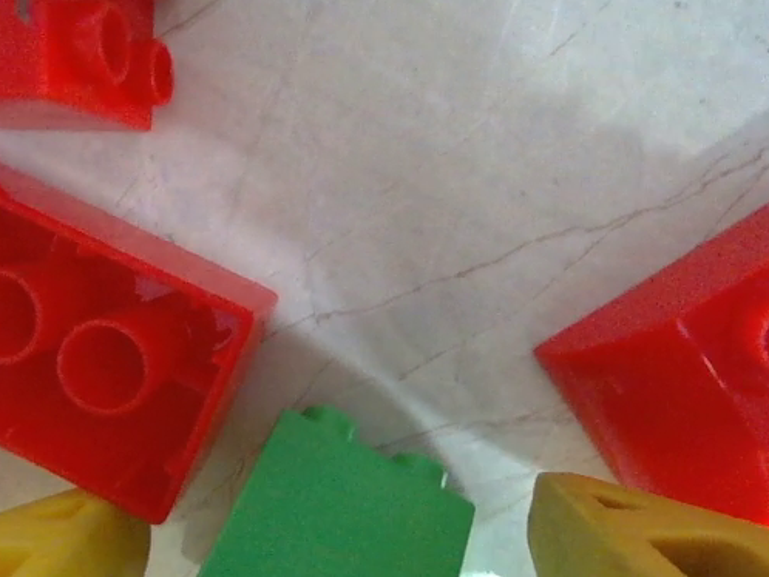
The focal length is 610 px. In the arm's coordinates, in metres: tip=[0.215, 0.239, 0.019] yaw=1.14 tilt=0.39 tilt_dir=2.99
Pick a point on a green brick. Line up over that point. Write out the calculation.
Green brick: pixel (328, 540)
Where the gripper would land: (337, 508)
Error right in the picture: about -0.001 m
Error up in the picture: about -0.002 m
Picture right, in the arm's axes = (cos(yaw), sin(yaw)) = (cos(1.14), sin(1.14)) = (0.418, 0.909)
Picture up, in the arm's axes = (-sin(yaw), cos(yaw)) = (-0.909, 0.418)
Move = error right * picture right + error up * picture up = -0.001 * (0.418, 0.909) + (-0.002) * (-0.909, 0.418) = (0.001, -0.002) m
Goal = tip + move = (0.215, 0.239) + (0.001, -0.002) = (0.216, 0.237) m
Length of the move = sqrt(0.001^2 + (-0.002)^2) = 0.002 m
Lined up before moving (within 0.02 m)? 0.002 < 0.02, so yes
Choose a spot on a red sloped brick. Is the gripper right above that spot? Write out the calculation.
Red sloped brick: pixel (706, 355)
Where the gripper would land: (337, 508)
Error right in the picture: about 0.046 m
Error up in the picture: about 0.027 m
Picture right, in the arm's axes = (cos(yaw), sin(yaw)) = (cos(1.14), sin(1.14)) = (0.418, 0.909)
Picture up, in the arm's axes = (-sin(yaw), cos(yaw)) = (-0.909, 0.418)
Move = error right * picture right + error up * picture up = 0.046 * (0.418, 0.909) + 0.027 * (-0.909, 0.418) = (-0.005, 0.053) m
Goal = tip + move = (0.215, 0.239) + (-0.005, 0.053) = (0.210, 0.292) m
Length of the move = sqrt((-0.005)^2 + 0.053^2) = 0.053 m
Lined up (within 0.02 m)? 0.053 >= 0.02, so no
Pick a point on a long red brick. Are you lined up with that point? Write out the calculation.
Long red brick: pixel (44, 355)
Where the gripper would land: (337, 508)
Error right in the picture: about -0.040 m
Error up in the picture: about 0.025 m
Picture right, in the arm's axes = (cos(yaw), sin(yaw)) = (cos(1.14), sin(1.14)) = (0.418, 0.909)
Picture up, in the arm's axes = (-sin(yaw), cos(yaw)) = (-0.909, 0.418)
Move = error right * picture right + error up * picture up = -0.040 * (0.418, 0.909) + 0.025 * (-0.909, 0.418) = (-0.039, -0.026) m
Goal = tip + move = (0.215, 0.239) + (-0.039, -0.026) = (0.176, 0.213) m
Length of the move = sqrt((-0.039)^2 + (-0.026)^2) = 0.047 m
Lined up (within 0.02 m)? 0.047 >= 0.02, so no
